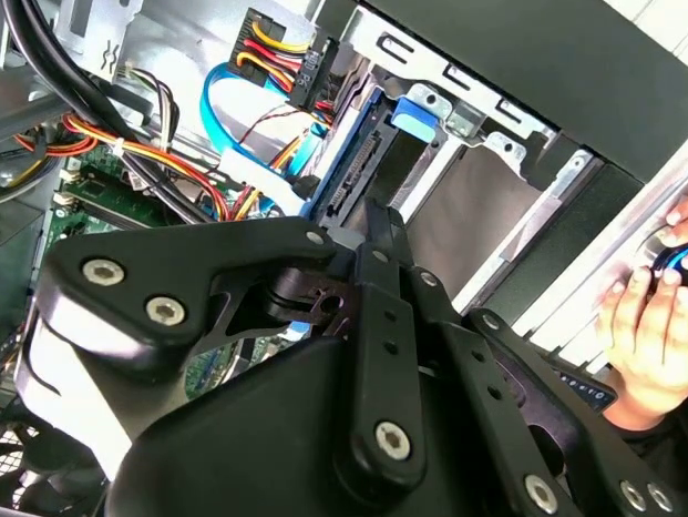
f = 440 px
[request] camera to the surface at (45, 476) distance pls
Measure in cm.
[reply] 31.7 cm.
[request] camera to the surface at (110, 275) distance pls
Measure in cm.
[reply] 7.2 cm.
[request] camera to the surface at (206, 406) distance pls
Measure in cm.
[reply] 6.4 cm.
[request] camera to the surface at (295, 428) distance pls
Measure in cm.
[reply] 6.7 cm.
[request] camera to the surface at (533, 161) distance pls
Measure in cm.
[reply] 16.2 cm.
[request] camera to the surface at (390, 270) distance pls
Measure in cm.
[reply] 12.2 cm.
